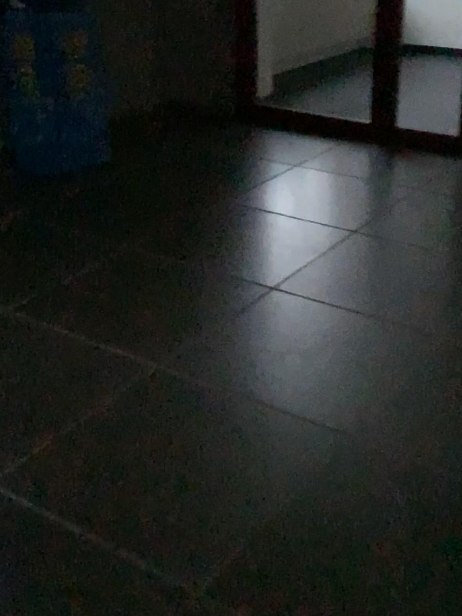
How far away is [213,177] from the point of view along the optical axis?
4.46m

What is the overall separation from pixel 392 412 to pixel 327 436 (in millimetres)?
226

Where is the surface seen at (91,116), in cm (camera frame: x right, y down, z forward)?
(-72, -99, 444)

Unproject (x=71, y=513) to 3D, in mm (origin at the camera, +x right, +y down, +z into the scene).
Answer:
(-390, 502, 2219)

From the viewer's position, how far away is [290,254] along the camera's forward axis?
3567 mm

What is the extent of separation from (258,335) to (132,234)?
1.06 metres

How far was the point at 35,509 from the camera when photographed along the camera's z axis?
7.22 ft

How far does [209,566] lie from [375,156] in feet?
10.3

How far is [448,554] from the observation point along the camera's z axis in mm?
2038

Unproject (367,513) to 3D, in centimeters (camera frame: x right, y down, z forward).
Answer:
(33, 50, 217)

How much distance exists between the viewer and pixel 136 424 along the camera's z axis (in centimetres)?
254

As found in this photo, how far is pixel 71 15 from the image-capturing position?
13.6ft

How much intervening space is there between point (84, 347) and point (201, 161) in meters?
2.02

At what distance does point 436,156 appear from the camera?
4.67 m

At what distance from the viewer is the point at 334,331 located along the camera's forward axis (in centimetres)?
298

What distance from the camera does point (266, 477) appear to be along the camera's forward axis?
2.31 metres
